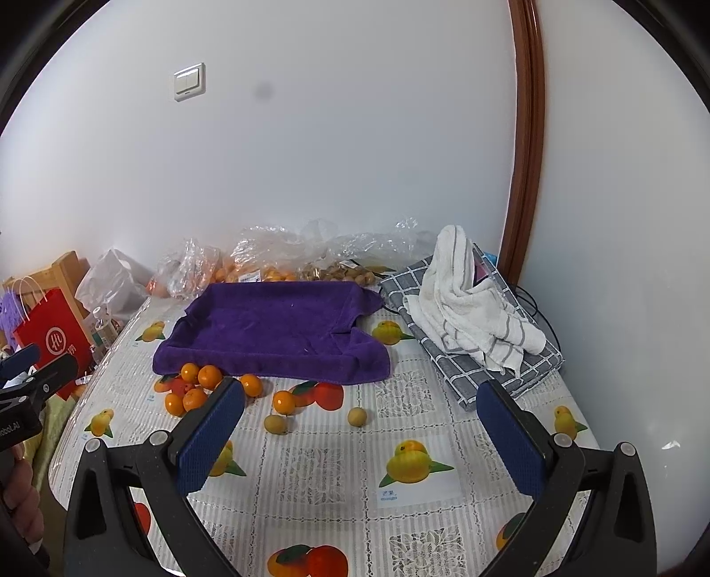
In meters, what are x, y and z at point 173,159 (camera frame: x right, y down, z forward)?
(-0.473, -0.360, 0.498)

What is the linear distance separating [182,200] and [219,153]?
16.5cm

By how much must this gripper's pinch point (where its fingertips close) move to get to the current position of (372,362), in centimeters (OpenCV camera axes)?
(1.6, 5.1, 25.8)

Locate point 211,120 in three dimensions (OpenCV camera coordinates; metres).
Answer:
(-0.346, -0.422, 0.460)

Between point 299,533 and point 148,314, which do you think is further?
point 148,314

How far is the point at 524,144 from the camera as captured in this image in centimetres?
47.4

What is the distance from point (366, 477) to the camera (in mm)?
266

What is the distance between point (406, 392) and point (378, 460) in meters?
0.112

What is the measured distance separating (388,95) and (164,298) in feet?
2.296

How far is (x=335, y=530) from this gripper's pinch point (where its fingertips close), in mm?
220

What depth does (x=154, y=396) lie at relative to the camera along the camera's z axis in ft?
1.096

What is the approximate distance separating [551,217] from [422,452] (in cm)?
54.5

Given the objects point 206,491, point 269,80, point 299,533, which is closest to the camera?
point 299,533

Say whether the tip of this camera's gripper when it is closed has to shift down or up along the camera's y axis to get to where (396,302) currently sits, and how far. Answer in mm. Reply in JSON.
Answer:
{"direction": "up", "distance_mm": 36}

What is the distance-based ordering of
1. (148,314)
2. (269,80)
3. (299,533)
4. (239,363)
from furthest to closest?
(148,314), (269,80), (239,363), (299,533)

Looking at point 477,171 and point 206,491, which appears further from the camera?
point 477,171

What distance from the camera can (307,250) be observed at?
582mm

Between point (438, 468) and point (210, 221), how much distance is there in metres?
0.701

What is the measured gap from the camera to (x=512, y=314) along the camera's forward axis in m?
0.415

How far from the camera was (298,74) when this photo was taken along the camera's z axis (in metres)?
0.423

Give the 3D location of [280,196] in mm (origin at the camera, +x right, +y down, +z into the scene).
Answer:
(-186, -242, 579)

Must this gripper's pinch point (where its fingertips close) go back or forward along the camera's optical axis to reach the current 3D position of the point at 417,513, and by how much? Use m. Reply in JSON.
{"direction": "forward", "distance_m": 0.096}

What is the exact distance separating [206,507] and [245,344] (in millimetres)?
282

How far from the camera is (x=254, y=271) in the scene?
1.906 ft

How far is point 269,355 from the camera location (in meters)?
0.379

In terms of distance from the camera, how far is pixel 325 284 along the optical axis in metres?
0.538

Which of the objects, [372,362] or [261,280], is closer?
[372,362]
